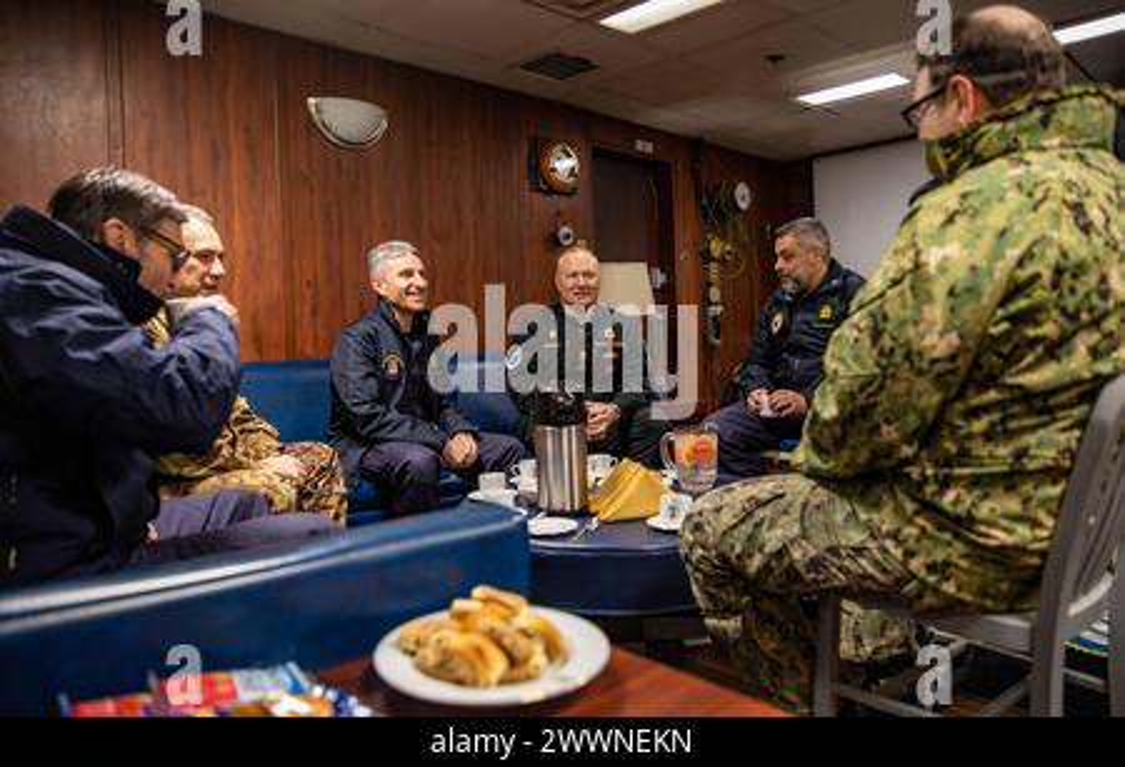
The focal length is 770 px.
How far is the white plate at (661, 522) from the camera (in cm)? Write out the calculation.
Edges: (646, 520), (681, 527)
Physical size ≈ 8.7 cm
Size in pixels = √((681 - 646)² + (527 - 520)²) = 36 px
Depth = focal length · physical size / size in pixels = 770 · 8.7 / 36 = 186.1 cm
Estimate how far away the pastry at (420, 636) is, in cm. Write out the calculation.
Edges: (400, 648), (447, 617)
Physical size ≈ 6.9 cm
Size in pixels = √((447 - 400)² + (648 - 617)²) = 56 px
Depth = focal length · physical size / size in pixels = 770 · 6.9 / 56 = 94.9 cm
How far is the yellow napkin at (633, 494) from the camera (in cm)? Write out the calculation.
Edges: (590, 492), (666, 492)
Physical size ≈ 20.0 cm
Size in pixels = 666 - 590 = 76 px
Depth = focal length · physical size / size in pixels = 770 · 20.0 / 76 = 202.6 cm
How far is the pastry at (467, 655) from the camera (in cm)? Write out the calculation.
Edges: (416, 650), (509, 670)
Physical size ≈ 10.5 cm
Size in pixels = √((509 - 416)² + (670 - 650)²) = 95 px
Depth = focal length · physical size / size in pixels = 770 · 10.5 / 95 = 85.1 cm
